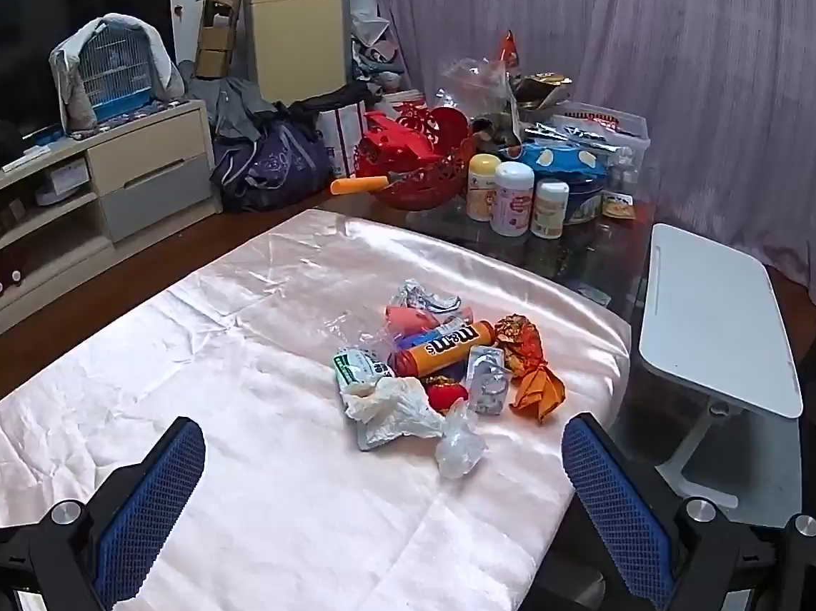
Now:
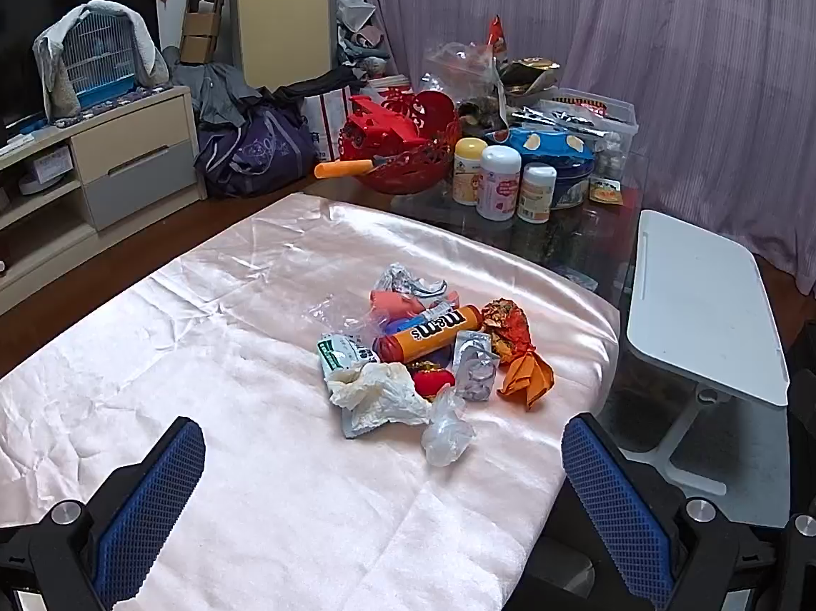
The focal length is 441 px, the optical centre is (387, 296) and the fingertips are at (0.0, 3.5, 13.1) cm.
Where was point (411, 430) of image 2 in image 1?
[424, 443]
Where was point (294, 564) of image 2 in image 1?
[309, 573]
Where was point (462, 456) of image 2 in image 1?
[475, 468]
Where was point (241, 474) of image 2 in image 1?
[258, 485]
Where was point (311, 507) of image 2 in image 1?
[327, 518]
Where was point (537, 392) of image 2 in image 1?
[549, 406]
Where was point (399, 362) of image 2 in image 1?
[414, 377]
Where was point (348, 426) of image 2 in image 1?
[363, 439]
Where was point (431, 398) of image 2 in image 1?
[445, 412]
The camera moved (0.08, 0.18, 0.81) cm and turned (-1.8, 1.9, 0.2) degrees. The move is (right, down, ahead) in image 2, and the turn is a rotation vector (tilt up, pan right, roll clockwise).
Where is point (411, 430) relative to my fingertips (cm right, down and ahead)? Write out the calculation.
In image 1: (424, 443)
Lens distortion: small
With the camera's turn undone = (424, 443) rotated by (1.8, -1.9, -0.2) degrees = (409, 427)
Disparity in y = 427 − 430 = -3 px, too small to triangulate
Depth ≈ 35.1 cm
Right of the camera ≈ 2.0 cm
Down from the camera ≈ 11.0 cm
From the fingertips = (right, down, depth) − fingertips = (2.0, 11.0, 35.1) − (0.0, 3.5, 13.1) = (2.0, 7.5, 22.0) cm
Between the fingers? no
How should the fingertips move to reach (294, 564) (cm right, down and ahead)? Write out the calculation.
In image 1: (309, 573)
Lens distortion: too large to triangulate
Depth ≈ 25.6 cm
Right of the camera ≈ -6.3 cm
Down from the camera ≈ 18.4 cm
From the fingertips = (right, down, depth) − fingertips = (-6.3, 18.4, 25.6) − (0.0, 3.5, 13.1) = (-6.3, 14.9, 12.5) cm
Between the fingers? no
